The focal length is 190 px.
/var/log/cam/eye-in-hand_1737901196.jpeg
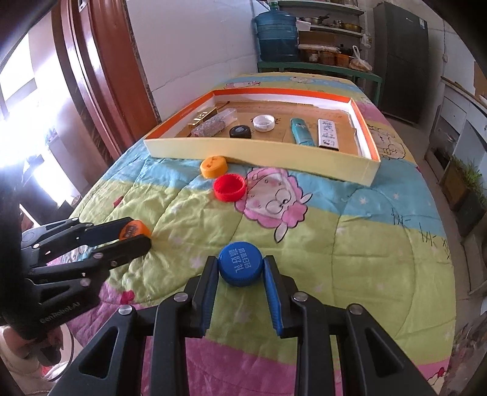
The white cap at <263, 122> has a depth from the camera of 24.4 centimetres.
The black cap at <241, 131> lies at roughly 23.1 centimetres from the camera.
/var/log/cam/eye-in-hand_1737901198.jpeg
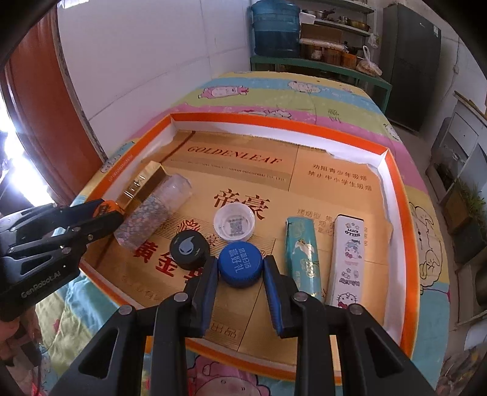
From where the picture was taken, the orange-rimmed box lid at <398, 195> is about 12.9 centimetres away.
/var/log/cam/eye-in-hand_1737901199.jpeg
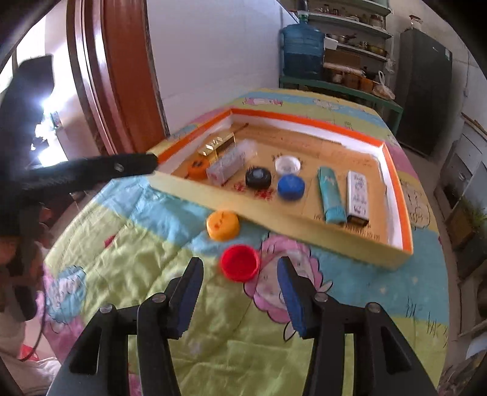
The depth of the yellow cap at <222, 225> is 16.4 centimetres.
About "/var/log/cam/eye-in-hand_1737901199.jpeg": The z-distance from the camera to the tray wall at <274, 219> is 15.6 centimetres.
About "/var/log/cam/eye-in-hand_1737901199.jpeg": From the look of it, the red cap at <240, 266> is 14.4 centimetres from the camera.
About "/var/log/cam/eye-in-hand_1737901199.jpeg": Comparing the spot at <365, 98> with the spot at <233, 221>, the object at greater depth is the spot at <365, 98>.
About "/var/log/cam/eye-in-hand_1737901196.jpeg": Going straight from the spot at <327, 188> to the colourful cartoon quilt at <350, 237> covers 5.6 centimetres.
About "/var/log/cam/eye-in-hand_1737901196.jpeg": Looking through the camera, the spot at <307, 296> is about 7.7 centimetres away.
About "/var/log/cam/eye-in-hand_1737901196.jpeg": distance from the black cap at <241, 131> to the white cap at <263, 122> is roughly 4.1 centimetres
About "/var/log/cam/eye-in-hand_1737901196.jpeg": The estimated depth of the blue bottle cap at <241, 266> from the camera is 11.4 centimetres.
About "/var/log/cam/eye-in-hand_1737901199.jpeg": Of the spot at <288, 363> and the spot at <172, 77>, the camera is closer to the spot at <288, 363>.
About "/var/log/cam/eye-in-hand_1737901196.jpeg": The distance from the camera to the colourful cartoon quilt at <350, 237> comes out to 13.1 centimetres.
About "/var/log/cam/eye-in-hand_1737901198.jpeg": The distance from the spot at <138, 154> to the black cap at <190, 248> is 15.2 centimetres.
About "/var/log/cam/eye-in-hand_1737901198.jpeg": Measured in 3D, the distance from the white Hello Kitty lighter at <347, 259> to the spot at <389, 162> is 13.4 centimetres.
